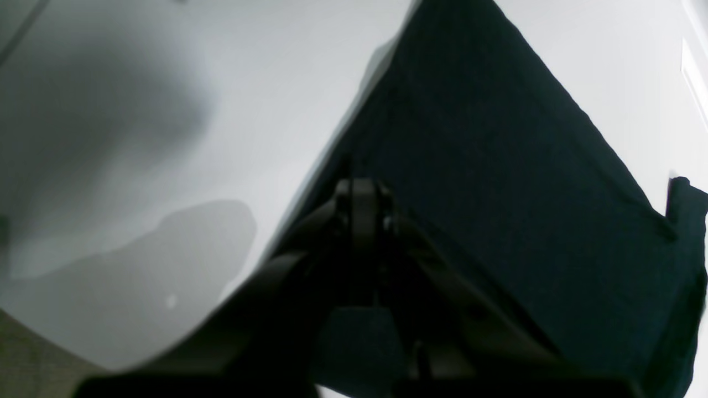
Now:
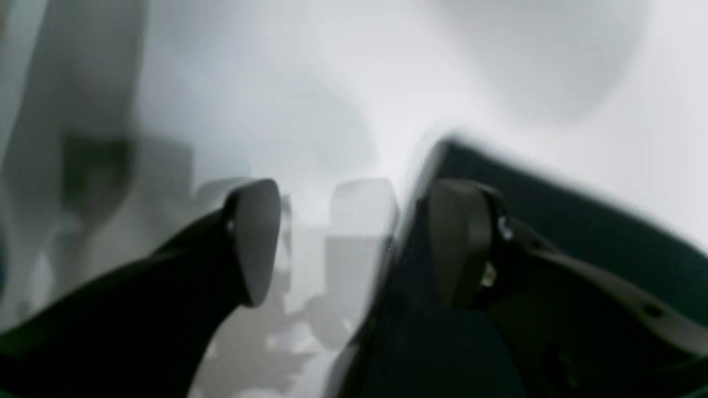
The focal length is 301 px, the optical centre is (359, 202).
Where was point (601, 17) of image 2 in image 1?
out of view
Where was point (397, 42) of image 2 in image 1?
out of view
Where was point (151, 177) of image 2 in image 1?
out of view
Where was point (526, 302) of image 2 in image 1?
on the gripper
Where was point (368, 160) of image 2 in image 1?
out of view
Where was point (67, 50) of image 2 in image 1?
out of view
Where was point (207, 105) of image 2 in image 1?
out of view
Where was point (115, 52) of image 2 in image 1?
out of view
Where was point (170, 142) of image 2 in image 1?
out of view
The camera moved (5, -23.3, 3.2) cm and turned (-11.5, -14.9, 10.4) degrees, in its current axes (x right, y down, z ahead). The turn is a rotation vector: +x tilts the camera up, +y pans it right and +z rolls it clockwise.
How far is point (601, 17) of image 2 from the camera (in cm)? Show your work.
In image 1: out of view, so can't triangulate
Depth by eye ≈ 15.2 cm
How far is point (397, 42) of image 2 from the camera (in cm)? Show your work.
In image 1: out of view, so can't triangulate
Depth by eye ≈ 14.0 cm
